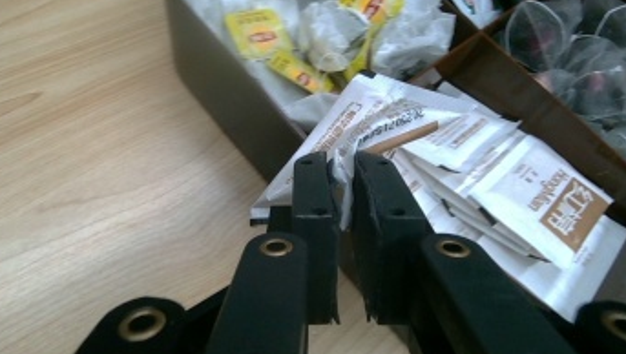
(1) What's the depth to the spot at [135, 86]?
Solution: 20.7 centimeters
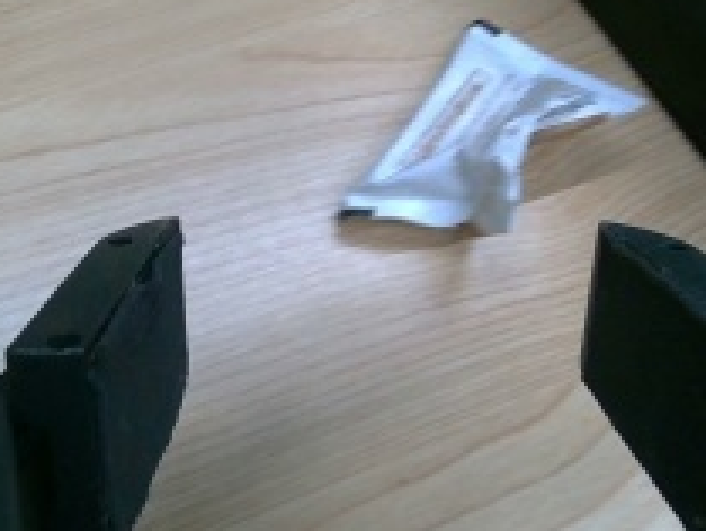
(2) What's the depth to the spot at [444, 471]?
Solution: 13.8 centimeters
